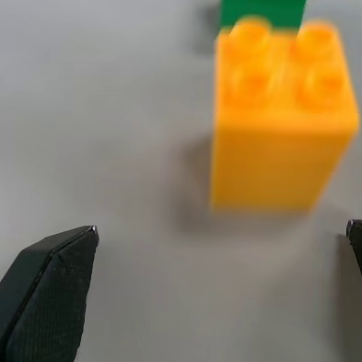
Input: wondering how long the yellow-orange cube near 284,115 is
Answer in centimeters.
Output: Roughly 4.7 cm
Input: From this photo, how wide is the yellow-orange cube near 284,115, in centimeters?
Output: Roughly 3.1 cm
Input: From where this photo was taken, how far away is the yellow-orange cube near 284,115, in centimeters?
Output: Roughly 7.9 cm
